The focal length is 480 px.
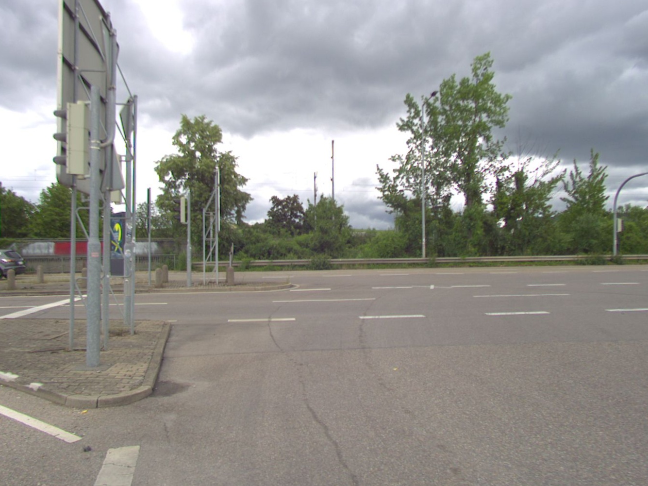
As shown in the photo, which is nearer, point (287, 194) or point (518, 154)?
point (518, 154)

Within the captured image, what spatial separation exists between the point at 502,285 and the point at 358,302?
6686 mm

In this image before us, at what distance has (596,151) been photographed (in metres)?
38.6

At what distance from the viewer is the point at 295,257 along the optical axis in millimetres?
31932

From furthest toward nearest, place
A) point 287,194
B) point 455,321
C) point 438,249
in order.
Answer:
point 287,194, point 438,249, point 455,321

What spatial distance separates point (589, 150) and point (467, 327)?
3627 cm

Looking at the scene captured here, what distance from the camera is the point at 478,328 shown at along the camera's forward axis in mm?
8687

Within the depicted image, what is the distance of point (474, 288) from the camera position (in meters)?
16.1

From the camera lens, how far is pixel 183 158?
3084 centimetres

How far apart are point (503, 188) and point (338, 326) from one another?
30847 mm

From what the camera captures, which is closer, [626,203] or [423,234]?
[423,234]

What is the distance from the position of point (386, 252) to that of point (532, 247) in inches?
434

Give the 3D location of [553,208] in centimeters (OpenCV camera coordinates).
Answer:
(1747, -252, 3830)

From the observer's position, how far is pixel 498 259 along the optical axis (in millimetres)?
34383

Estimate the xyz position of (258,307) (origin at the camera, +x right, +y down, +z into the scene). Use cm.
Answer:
(-169, 159, 1226)

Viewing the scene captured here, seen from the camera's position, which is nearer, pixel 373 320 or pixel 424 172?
pixel 373 320

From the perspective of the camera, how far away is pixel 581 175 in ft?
129

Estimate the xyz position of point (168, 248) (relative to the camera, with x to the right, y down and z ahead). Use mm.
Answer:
(-10144, 349, 31050)

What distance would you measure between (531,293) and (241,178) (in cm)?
2372

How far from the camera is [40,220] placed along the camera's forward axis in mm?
47702

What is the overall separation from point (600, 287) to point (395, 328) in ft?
35.4

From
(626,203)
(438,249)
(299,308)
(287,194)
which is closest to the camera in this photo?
(299,308)

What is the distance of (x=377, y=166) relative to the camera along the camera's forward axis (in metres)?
35.1
